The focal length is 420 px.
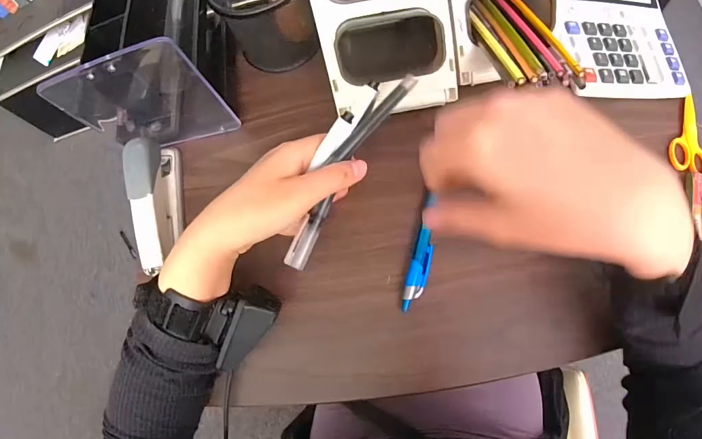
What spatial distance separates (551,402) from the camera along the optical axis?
548 mm

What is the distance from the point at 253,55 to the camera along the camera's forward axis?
376 millimetres

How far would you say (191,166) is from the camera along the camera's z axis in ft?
1.21

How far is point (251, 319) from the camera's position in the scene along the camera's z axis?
28.3cm

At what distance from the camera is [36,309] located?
3.677 ft

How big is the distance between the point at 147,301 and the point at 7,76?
1239 mm

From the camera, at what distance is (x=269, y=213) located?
26.3cm

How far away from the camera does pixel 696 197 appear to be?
297 millimetres

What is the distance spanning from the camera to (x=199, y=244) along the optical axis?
0.26 meters

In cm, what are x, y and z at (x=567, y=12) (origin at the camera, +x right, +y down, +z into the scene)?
(22.2, -20.4, 34.0)

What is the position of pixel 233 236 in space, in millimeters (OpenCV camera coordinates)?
(-76, 11, 262)

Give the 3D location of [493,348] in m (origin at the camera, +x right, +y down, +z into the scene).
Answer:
(0.117, 0.104, 0.315)

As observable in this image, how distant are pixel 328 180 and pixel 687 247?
21.5 cm

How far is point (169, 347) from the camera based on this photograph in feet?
0.86
